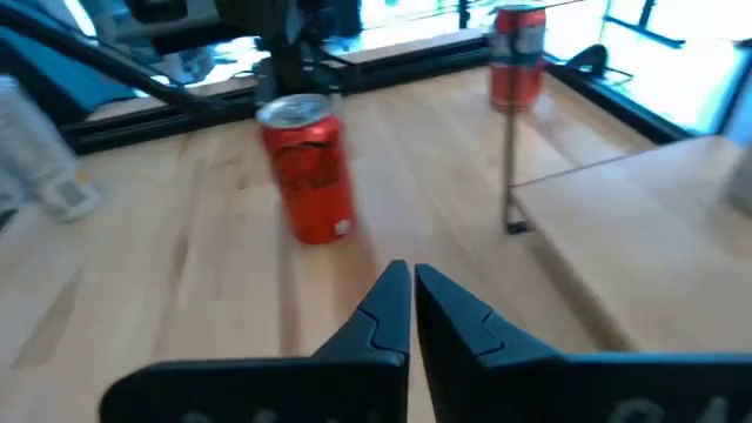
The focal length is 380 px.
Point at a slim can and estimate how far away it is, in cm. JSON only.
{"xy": [301, 125], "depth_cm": 27.8}
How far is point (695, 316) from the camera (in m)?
0.21
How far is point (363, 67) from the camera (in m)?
0.63
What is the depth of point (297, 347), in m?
0.28
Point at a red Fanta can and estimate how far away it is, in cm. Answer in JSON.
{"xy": [515, 21], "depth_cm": 41.0}
